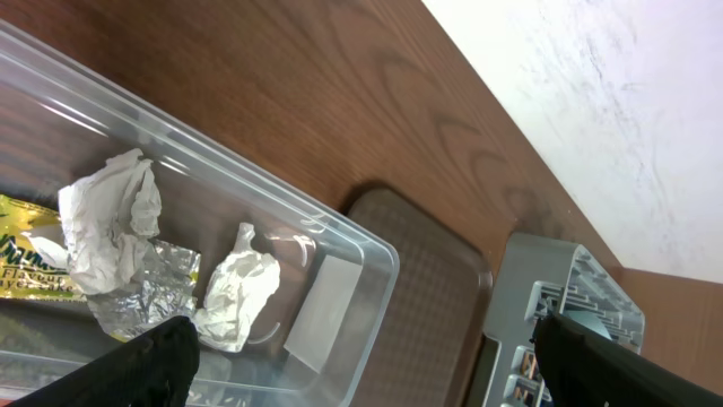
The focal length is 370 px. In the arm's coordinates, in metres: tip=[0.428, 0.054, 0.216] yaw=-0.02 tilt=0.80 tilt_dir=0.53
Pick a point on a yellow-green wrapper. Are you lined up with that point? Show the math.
Yellow-green wrapper: pixel (31, 280)
Going straight down, the gripper lands at: (161, 236)
Error right in the picture ≈ -0.069 m
Error up in the picture ≈ -0.021 m
Picture right, in the arm's axes = (cos(yaw), sin(yaw)) = (cos(-0.02), sin(-0.02)) = (1.000, -0.020)
Picture up, in the arm's axes = (-sin(yaw), cos(yaw)) = (0.020, 1.000)
Move = error right × picture right + error up × picture up = -0.069 × (1.000, -0.020) + (-0.021) × (0.020, 1.000) = (-0.069, -0.020) m
New position = tip + move = (0.428, 0.054) + (-0.069, -0.020) = (0.359, 0.034) m
Length of the move = √((-0.069)² + (-0.020)²) = 0.072 m
Lined up (within 0.02 m)? 0.072 ≥ 0.02, so no
